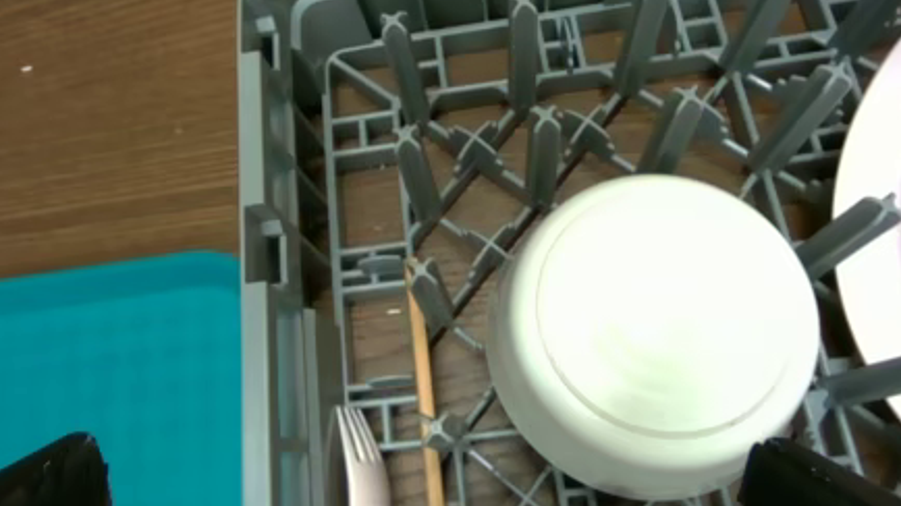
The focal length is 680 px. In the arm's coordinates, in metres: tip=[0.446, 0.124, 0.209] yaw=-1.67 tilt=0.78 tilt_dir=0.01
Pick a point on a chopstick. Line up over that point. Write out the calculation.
Chopstick: pixel (428, 436)
Going straight down, the gripper lands at: (481, 470)
Offset right in the picture ~ -0.020 m
Offset up in the picture ~ 0.014 m
Picture right, in the arm's axes = (cos(yaw), sin(yaw)) = (cos(-1.67), sin(-1.67)) = (-0.099, -0.995)
Picture up, in the arm's axes = (-sin(yaw), cos(yaw)) = (0.995, -0.099)
Move = offset right * picture right + offset up * picture up = -0.020 * (-0.099, -0.995) + 0.014 * (0.995, -0.099) = (0.016, 0.019) m
New position = tip + move = (0.446, 0.124) + (0.016, 0.019) = (0.462, 0.143) m
Length of the move = sqrt(0.016**2 + 0.019**2) = 0.025 m
Lined up before moving (within 0.02 m)? 0.025 >= 0.02, so no
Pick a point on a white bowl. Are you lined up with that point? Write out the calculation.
White bowl: pixel (663, 343)
Going straight down, the gripper lands at: (481, 470)
Offset right in the picture ~ 0.062 m
Offset up in the picture ~ 0.038 m
Picture right, in the arm's axes = (cos(yaw), sin(yaw)) = (cos(-1.67), sin(-1.67)) = (-0.099, -0.995)
Picture up, in the arm's axes = (-sin(yaw), cos(yaw)) = (0.995, -0.099)
Move = offset right * picture right + offset up * picture up = 0.062 * (-0.099, -0.995) + 0.038 * (0.995, -0.099) = (0.032, -0.065) m
New position = tip + move = (0.446, 0.124) + (0.032, -0.065) = (0.478, 0.059) m
Length of the move = sqrt(0.032**2 + (-0.065)**2) = 0.072 m
Lined up (within 0.02 m)? 0.072 >= 0.02, so no
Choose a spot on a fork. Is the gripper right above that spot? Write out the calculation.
Fork: pixel (364, 498)
Going straight down, the gripper lands at: (481, 470)
Offset right in the picture ~ -0.044 m
Offset up in the picture ~ -0.010 m
Picture right, in the arm's axes = (cos(yaw), sin(yaw)) = (cos(-1.67), sin(-1.67)) = (-0.099, -0.995)
Picture up, in the arm's axes = (-sin(yaw), cos(yaw)) = (0.995, -0.099)
Move = offset right * picture right + offset up * picture up = -0.044 * (-0.099, -0.995) + (-0.010) * (0.995, -0.099) = (-0.006, 0.045) m
New position = tip + move = (0.446, 0.124) + (-0.006, 0.045) = (0.440, 0.169) m
Length of the move = sqrt((-0.006)**2 + 0.045**2) = 0.045 m
Lined up (within 0.02 m)? 0.045 >= 0.02, so no
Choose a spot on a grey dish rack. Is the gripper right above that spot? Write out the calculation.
Grey dish rack: pixel (268, 102)
Going straight down, the gripper lands at: (481, 470)
Offset right in the picture ~ -0.078 m
Offset up in the picture ~ 0.138 m
Picture right, in the arm's axes = (cos(yaw), sin(yaw)) = (cos(-1.67), sin(-1.67)) = (-0.099, -0.995)
Picture up, in the arm's axes = (-sin(yaw), cos(yaw)) = (0.995, -0.099)
Move = offset right * picture right + offset up * picture up = -0.078 * (-0.099, -0.995) + 0.138 * (0.995, -0.099) = (0.145, 0.064) m
New position = tip + move = (0.446, 0.124) + (0.145, 0.064) = (0.591, 0.188) m
Length of the move = sqrt(0.145**2 + 0.064**2) = 0.158 m
Lined up (within 0.02 m)? 0.158 >= 0.02, so no
